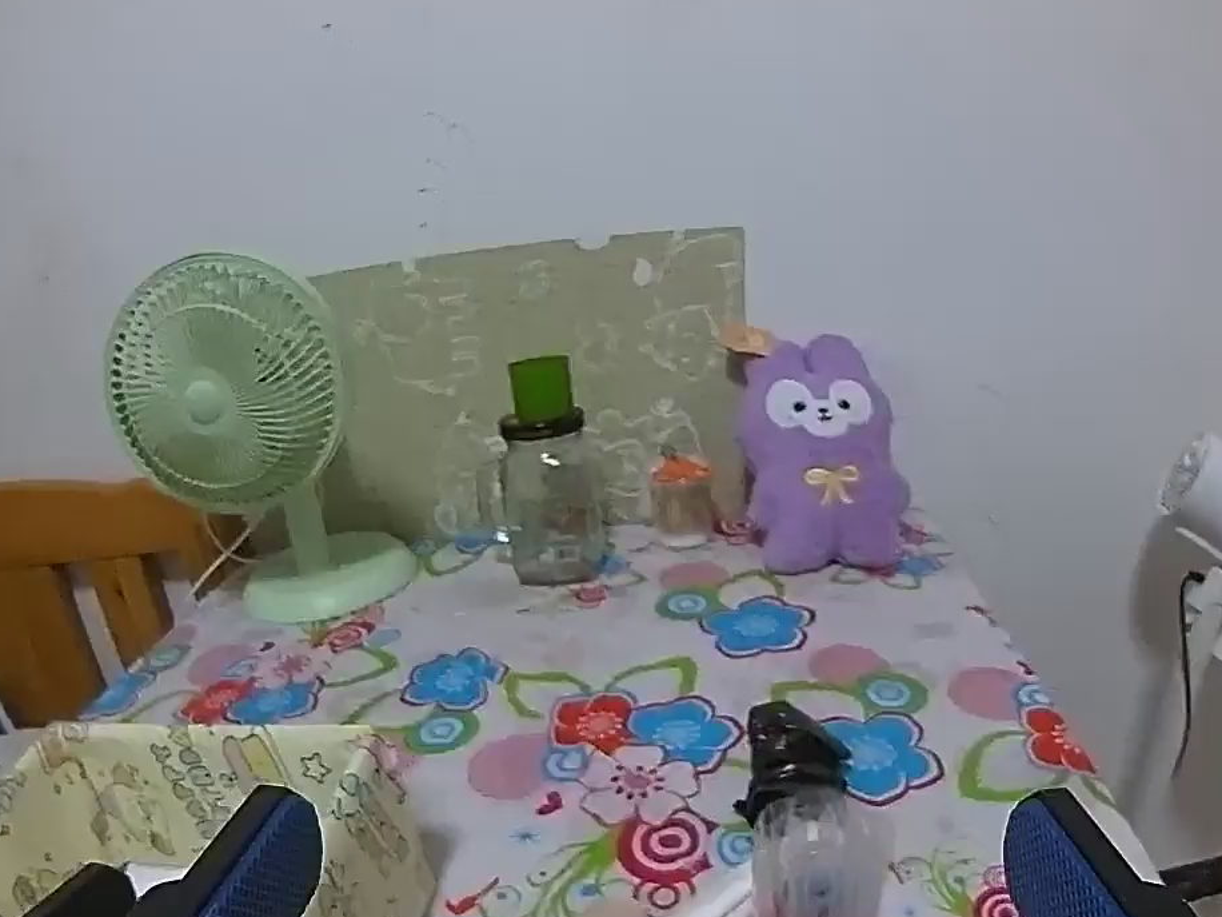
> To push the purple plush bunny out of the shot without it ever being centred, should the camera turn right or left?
left
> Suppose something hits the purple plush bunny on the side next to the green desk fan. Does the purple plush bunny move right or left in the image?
right
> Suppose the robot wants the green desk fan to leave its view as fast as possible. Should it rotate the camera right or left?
right
